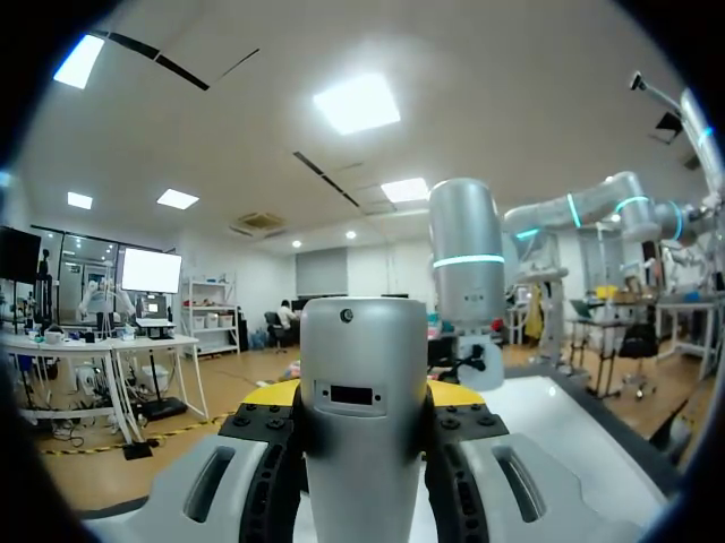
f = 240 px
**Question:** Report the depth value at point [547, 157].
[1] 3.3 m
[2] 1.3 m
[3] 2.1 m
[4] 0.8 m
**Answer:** 3

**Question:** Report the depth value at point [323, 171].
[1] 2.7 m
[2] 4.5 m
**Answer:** 1

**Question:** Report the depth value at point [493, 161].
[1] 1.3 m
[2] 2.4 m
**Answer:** 2

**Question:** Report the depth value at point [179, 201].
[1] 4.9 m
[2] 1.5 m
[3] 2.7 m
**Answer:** 3

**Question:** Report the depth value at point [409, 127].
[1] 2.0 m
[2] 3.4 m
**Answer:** 1

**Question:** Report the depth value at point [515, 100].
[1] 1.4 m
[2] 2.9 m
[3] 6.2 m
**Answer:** 1

